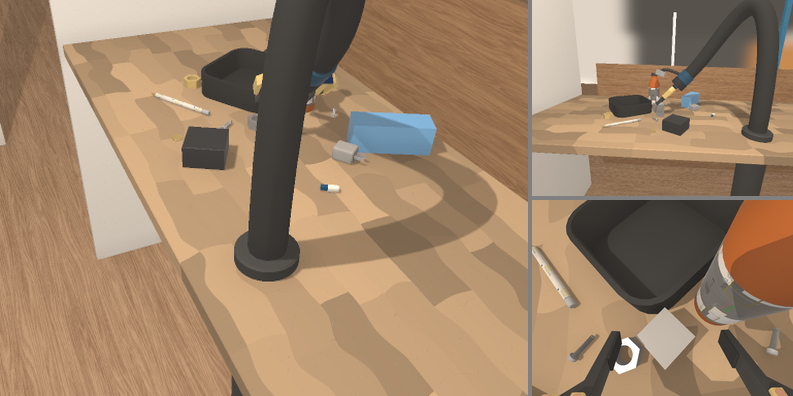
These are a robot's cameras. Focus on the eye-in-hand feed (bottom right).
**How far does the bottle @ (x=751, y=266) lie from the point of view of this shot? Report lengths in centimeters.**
Approximately 5.0 centimeters.

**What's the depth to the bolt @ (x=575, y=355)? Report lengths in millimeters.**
The depth is 152 millimeters.

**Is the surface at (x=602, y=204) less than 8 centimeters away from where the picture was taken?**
Nope.

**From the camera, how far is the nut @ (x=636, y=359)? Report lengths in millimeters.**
That's 136 millimeters.

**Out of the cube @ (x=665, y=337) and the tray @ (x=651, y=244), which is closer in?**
The cube, it seems.

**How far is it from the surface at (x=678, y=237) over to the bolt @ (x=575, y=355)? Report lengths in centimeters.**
Approximately 20.6 centimeters.

